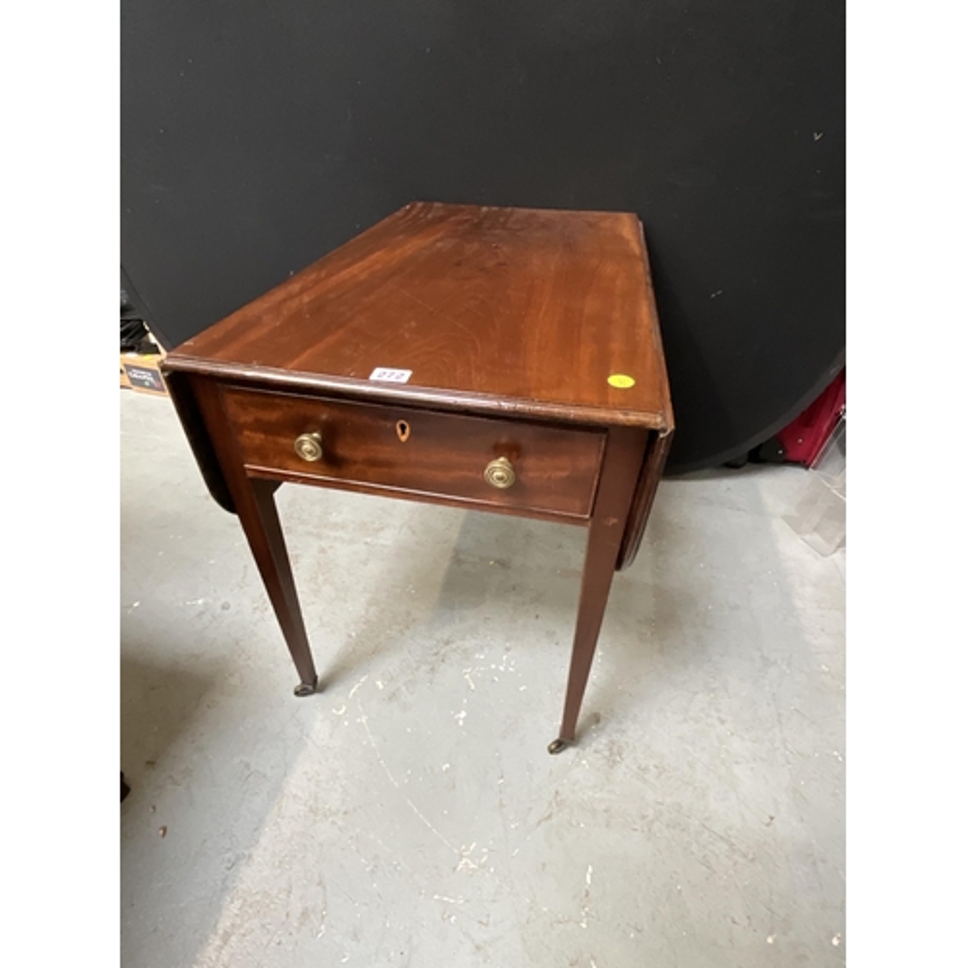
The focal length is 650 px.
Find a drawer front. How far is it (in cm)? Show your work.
Position in the image: (417, 450)
Edge pixels: (231, 419), (595, 477)
Span in the image = sqrt((595 - 231)^2 + (477 - 419)^2) = 369 px
Actual span: about 43.6 cm
Distance = focal length * actual span / span in the image = 650 * 43.6 / 369 = 76.8 cm
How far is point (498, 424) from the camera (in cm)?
72.2
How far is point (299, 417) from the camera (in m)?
0.77
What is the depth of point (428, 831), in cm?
101.3
